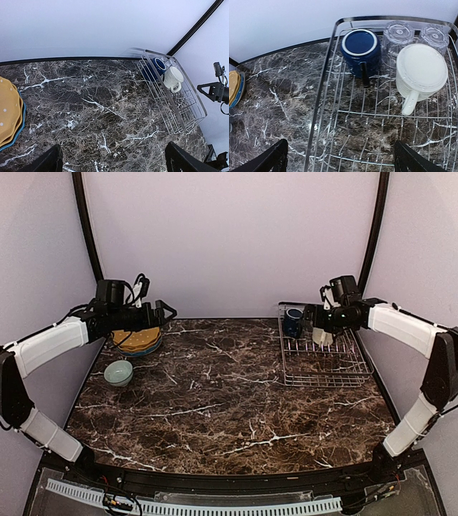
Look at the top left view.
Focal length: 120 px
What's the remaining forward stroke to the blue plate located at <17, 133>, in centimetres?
7.8 centimetres
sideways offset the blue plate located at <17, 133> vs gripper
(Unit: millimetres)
left: 210 millimetres
